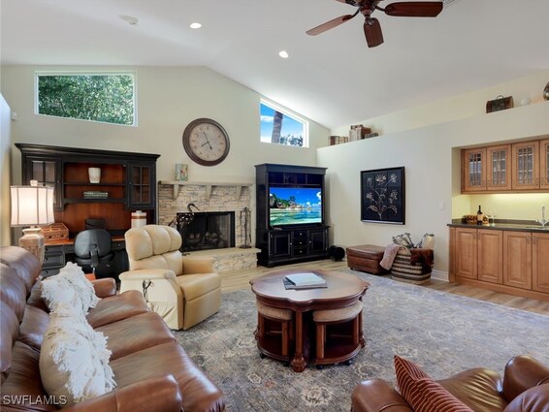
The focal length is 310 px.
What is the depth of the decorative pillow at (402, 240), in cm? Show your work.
Endpoints: (392, 242), (413, 242)
Physical size ≈ 36.1 cm
Size in the image = 413 − 392 = 21 px
Distance from the camera = focal length × physical size ÷ size in the image = 310 × 36.1 ÷ 21 = 532.9 cm
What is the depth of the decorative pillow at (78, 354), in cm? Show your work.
Endpoints: (65, 304), (65, 405)
Physical size ≈ 38.1 cm
Size in the image = 405 − 304 = 101 px
Distance from the camera = focal length × physical size ÷ size in the image = 310 × 38.1 ÷ 101 = 116.9 cm
